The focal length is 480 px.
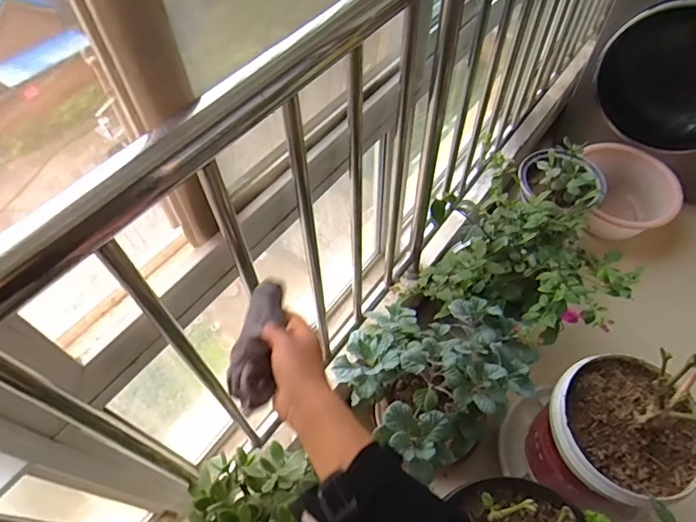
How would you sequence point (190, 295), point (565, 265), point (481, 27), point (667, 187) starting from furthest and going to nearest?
point (667, 187)
point (565, 265)
point (481, 27)
point (190, 295)

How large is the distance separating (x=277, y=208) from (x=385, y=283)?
54.5 centimetres

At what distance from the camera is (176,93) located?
474 mm

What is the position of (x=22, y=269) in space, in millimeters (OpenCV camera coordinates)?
(-249, 7, 379)

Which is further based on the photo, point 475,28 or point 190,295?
point 475,28

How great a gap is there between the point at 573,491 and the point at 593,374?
10.26 inches

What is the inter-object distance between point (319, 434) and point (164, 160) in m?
0.280

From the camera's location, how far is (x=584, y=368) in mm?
1019

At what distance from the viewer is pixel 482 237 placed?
119.6 cm

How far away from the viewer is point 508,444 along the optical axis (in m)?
1.198

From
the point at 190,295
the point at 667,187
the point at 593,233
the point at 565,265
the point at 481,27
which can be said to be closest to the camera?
the point at 190,295

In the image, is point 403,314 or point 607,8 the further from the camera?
point 607,8

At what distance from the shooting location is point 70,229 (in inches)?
15.62

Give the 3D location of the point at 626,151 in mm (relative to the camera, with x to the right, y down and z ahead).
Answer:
(980, -384, 1622)

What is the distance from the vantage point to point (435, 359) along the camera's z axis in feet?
3.073

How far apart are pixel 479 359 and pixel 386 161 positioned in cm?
46.4

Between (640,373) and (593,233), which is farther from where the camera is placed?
(593,233)

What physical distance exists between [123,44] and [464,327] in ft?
2.627

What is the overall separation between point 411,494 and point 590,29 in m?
1.880

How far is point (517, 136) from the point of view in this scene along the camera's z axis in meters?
1.583

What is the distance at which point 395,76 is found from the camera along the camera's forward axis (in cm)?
75.3

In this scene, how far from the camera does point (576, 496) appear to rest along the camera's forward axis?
3.325 feet

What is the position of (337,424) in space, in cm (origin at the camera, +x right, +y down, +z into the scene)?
(-0.9, 14.9, 43.4)
